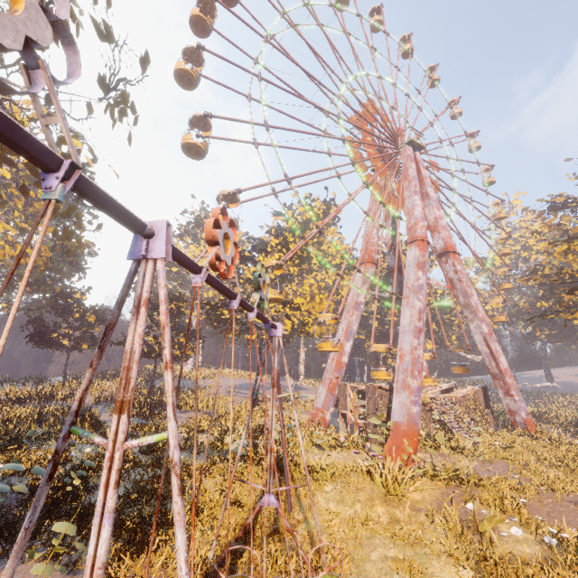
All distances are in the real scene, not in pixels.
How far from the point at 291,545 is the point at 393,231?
27.1 meters

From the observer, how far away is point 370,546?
826cm

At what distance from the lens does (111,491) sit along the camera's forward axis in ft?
7.66

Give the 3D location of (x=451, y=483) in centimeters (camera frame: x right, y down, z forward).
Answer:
(688, 826, 1227)

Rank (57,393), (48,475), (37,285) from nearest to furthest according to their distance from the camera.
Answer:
(48,475)
(57,393)
(37,285)

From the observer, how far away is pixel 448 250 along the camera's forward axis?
2553 cm

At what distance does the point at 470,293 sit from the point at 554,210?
22039 millimetres

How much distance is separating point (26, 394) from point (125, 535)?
1143 inches

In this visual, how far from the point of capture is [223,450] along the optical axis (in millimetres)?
16516

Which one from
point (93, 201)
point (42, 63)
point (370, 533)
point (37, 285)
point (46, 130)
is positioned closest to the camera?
point (42, 63)

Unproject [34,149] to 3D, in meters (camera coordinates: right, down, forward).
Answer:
(-1.59, -0.87, 1.80)

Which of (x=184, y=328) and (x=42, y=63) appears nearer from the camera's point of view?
(x=42, y=63)

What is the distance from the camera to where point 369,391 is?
2002 cm

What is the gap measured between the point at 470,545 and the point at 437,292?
5294 cm

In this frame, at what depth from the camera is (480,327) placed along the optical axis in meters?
24.6

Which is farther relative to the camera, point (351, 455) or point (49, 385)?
point (49, 385)

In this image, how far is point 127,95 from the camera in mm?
10469

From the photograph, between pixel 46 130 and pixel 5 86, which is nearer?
pixel 5 86

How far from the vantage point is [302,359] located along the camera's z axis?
203ft

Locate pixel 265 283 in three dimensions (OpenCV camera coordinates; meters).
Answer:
(-0.61, -0.15, 7.41)

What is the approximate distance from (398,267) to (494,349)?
11.3 metres

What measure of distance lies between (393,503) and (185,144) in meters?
21.4

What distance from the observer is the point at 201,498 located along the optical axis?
11.4 metres
